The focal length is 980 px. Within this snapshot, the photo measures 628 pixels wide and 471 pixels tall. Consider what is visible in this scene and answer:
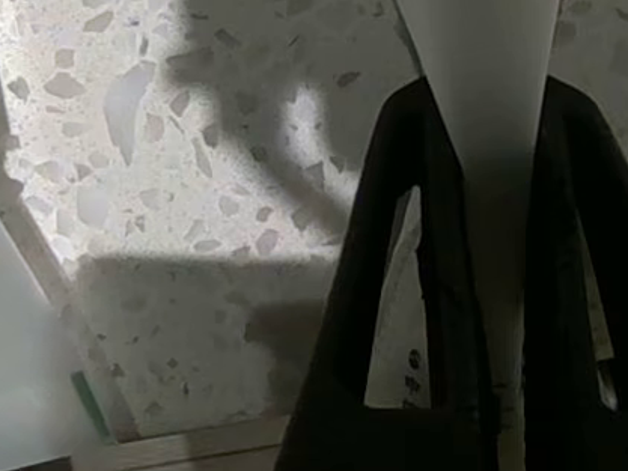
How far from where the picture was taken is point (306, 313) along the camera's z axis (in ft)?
0.46

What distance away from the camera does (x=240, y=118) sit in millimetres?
133

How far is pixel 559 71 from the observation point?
5.02 inches

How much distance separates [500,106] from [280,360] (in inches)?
1.95

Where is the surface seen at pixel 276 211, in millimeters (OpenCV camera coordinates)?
(-5, -3, 135)

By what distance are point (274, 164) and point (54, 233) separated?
32mm

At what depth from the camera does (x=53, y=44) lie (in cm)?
13.3

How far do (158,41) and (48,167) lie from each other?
23 mm

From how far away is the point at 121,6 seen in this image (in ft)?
0.43

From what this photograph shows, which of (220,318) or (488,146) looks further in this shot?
(220,318)

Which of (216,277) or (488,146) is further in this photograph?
(216,277)

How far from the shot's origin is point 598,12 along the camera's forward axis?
4.92 inches

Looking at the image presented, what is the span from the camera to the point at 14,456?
0.14 meters

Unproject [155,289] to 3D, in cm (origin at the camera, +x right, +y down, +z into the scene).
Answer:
(-2.2, 0.7, 14.0)

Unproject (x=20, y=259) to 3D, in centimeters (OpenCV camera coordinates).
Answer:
(-3.7, 0.3, 13.1)

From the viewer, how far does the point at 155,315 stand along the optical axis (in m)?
0.14

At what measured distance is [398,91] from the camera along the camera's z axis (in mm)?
120

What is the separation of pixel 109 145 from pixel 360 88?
3.5cm
